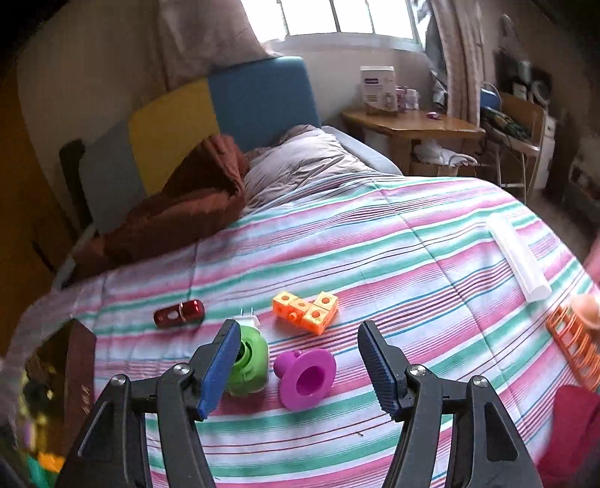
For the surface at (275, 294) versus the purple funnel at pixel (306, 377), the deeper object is the surface at (275, 294).
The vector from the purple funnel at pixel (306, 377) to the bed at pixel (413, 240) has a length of 22.8 centimetres.
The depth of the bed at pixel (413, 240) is 29.0 centimetres.
